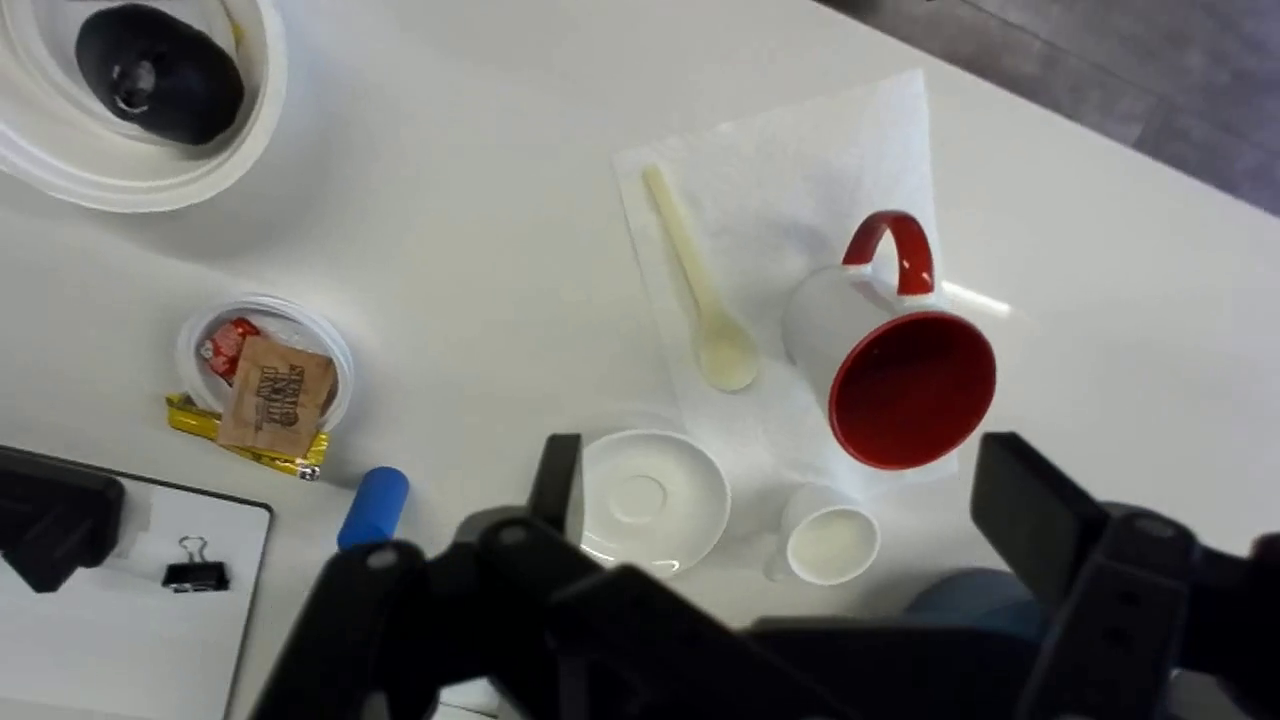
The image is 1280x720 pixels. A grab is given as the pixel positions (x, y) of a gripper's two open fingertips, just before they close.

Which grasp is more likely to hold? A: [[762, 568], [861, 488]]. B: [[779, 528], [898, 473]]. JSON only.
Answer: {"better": "A", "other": "finger_hits_object"}

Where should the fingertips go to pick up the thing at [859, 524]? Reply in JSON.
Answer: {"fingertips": [[758, 562], [875, 506]]}

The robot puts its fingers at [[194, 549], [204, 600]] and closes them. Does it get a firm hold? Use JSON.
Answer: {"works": true}

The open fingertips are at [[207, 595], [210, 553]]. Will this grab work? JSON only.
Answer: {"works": true}

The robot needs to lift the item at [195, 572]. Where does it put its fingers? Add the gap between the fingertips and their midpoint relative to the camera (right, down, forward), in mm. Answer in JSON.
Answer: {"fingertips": [[198, 548], [200, 598]], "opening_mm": 41, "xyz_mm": [-293, 138, 484]}

